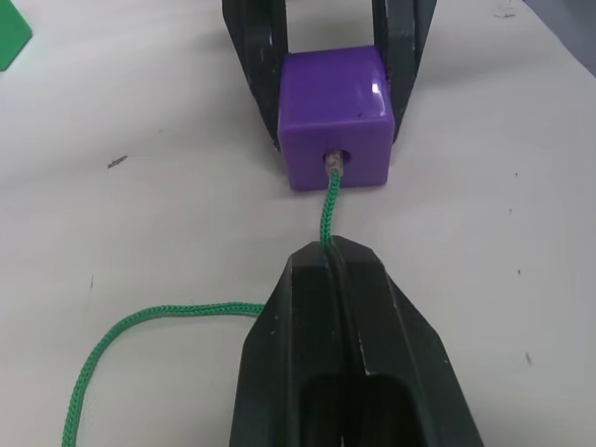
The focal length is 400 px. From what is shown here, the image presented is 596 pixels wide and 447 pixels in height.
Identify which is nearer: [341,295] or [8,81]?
[341,295]

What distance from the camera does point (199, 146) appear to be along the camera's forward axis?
0.14 meters

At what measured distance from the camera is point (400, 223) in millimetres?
112

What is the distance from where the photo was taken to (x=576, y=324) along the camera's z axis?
0.09 metres

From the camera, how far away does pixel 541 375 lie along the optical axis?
0.291 feet

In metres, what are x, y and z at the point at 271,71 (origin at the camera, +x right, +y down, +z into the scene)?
(-0.008, -0.044, 0.114)

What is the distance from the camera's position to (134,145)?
5.57 inches

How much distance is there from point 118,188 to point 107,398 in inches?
2.62

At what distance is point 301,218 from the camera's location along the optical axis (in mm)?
115

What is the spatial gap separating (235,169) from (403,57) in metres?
0.06

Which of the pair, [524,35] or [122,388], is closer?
[122,388]

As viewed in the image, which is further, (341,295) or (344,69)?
(344,69)

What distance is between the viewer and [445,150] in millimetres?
123

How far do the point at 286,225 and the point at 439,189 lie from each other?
0.04m

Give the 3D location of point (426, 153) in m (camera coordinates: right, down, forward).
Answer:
(0.039, -0.022, 0.123)

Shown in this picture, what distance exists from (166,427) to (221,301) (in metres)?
0.03

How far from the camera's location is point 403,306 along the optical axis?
0.235 feet
